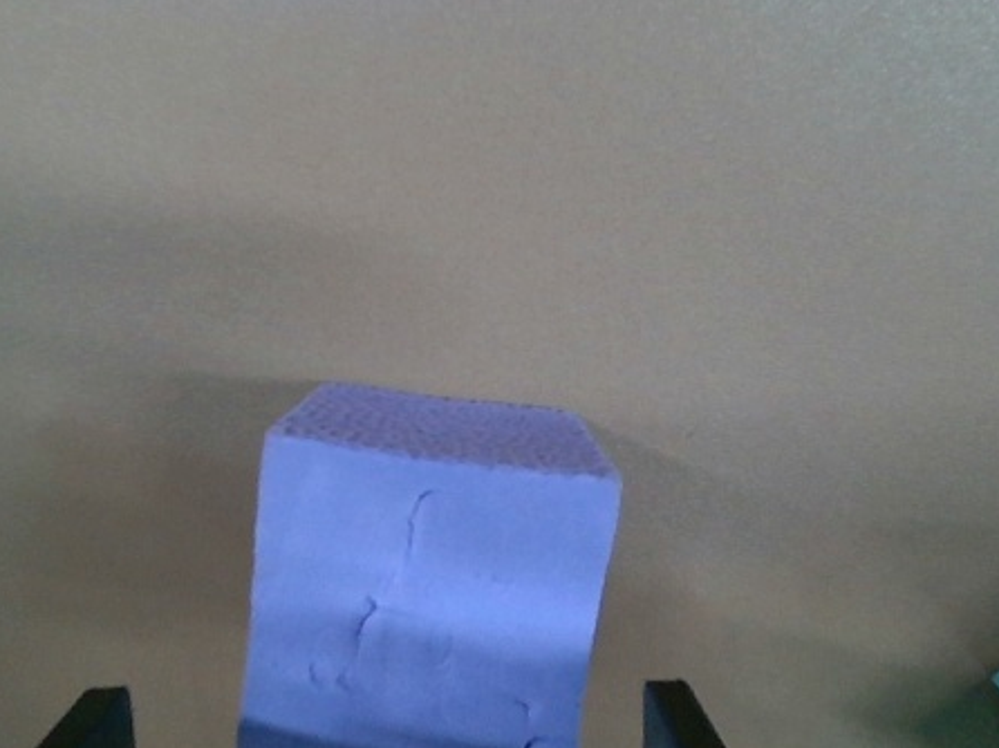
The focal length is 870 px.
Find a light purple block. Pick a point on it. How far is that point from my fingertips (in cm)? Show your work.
Where the fingertips would meet: pixel (392, 695), depth ≈ 16.4 cm
Light purple block: pixel (435, 531), depth ≈ 13.2 cm
Ahead = object depth - fingertip depth = 13.2 - 16.4 = -3.2 cm
Right of the fingertips ≈ 0.9 cm
Down from the fingertips ≈ -3.7 cm
Total distance = sqrt(ahead^2 + right^2 + down^2) = sqrt((-3.2)^2 + 0.9^2 + (-3.7)^2) = 5.0 cm
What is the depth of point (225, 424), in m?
0.203
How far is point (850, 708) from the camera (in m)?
0.217
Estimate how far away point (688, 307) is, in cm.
19.1
